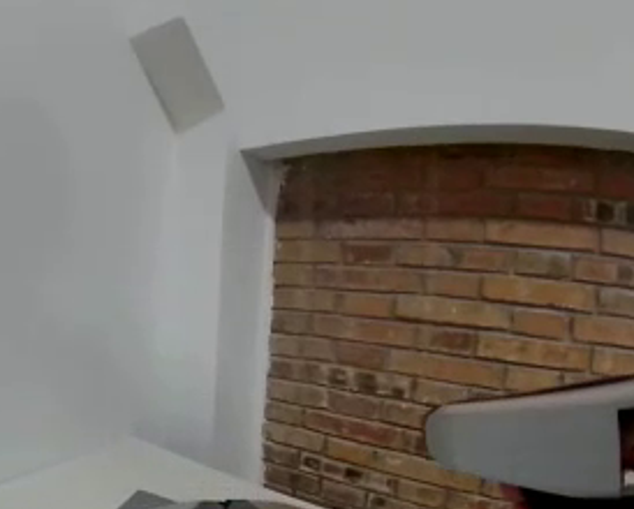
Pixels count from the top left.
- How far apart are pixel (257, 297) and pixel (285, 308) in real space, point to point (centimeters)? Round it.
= 8
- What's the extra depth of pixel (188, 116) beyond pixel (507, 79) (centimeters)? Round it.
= 15
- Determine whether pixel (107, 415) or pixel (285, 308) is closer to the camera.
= pixel (107, 415)
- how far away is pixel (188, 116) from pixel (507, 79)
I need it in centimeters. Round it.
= 67
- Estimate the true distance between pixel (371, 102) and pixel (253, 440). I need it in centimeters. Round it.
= 85
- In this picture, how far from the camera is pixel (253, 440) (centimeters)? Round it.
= 83
